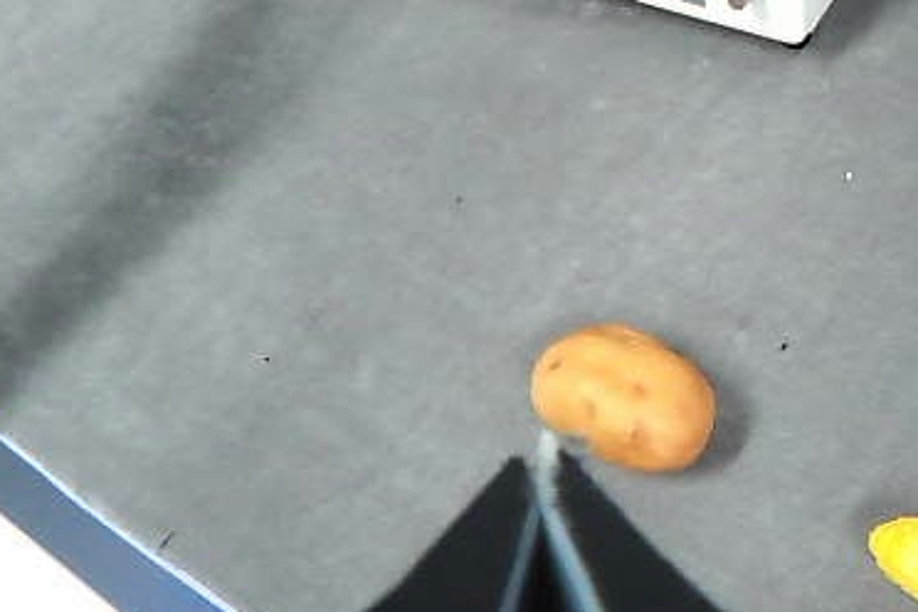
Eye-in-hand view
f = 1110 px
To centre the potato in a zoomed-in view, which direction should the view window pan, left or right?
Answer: right
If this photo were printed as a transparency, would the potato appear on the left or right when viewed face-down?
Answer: left
